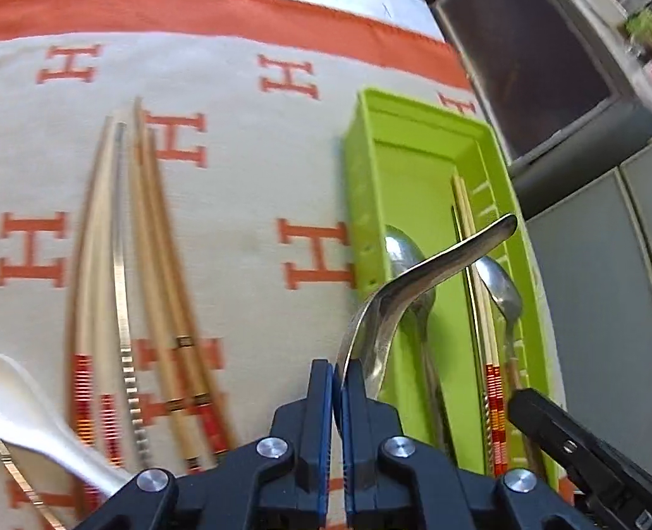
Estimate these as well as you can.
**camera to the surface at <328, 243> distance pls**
Approx. 0.243 m.

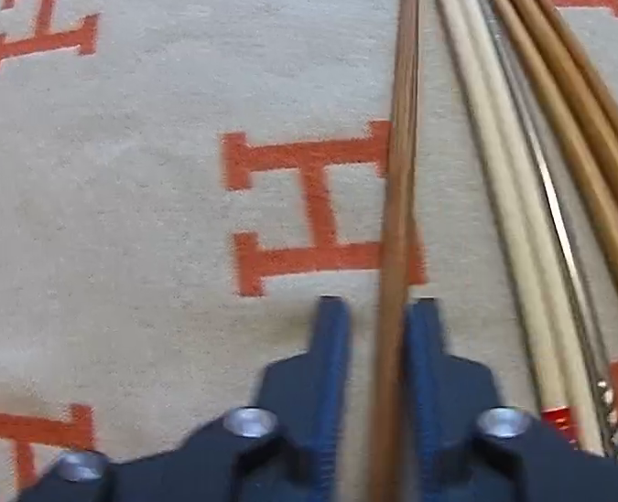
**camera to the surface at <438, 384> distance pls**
Approx. 0.093 m.

